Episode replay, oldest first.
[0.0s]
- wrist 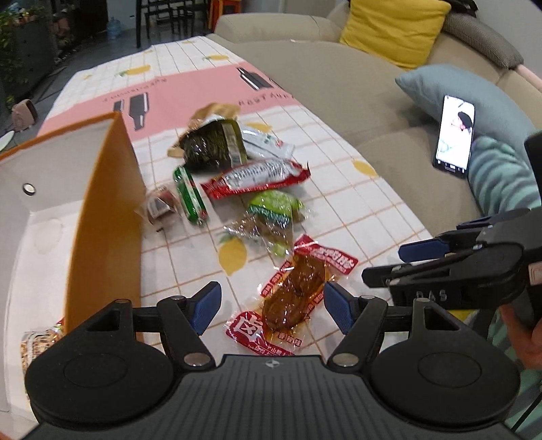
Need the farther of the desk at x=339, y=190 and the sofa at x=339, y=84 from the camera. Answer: sofa
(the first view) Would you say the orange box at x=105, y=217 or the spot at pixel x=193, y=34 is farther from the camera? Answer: spot at pixel x=193, y=34
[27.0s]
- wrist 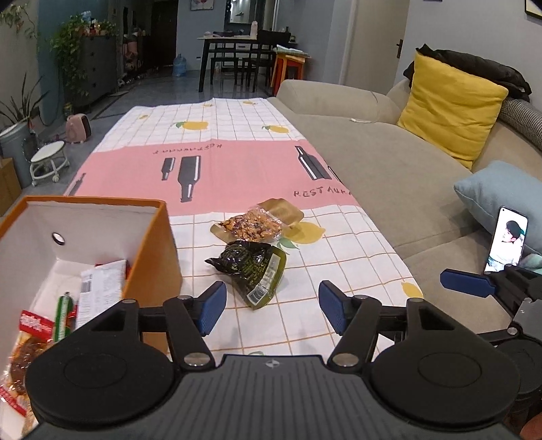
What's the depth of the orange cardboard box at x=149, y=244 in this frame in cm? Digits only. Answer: 18
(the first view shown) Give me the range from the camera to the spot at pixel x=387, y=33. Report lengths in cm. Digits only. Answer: 70
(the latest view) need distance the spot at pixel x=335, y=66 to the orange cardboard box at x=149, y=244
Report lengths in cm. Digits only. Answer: 267
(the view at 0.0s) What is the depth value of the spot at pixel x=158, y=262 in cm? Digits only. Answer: 24
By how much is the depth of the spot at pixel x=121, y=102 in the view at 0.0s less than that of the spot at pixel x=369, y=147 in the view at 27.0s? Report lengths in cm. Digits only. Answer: 24
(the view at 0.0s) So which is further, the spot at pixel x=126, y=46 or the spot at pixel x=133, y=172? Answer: spot at pixel x=126, y=46
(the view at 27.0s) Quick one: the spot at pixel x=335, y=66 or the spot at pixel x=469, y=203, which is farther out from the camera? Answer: spot at pixel x=335, y=66
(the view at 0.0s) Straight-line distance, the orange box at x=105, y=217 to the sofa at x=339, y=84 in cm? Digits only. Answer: 60
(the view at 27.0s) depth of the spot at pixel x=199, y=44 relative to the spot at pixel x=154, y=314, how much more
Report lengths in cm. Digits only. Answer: 363
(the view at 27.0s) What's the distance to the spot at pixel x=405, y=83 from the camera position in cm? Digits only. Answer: 104
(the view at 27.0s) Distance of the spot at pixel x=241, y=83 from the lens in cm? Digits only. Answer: 340
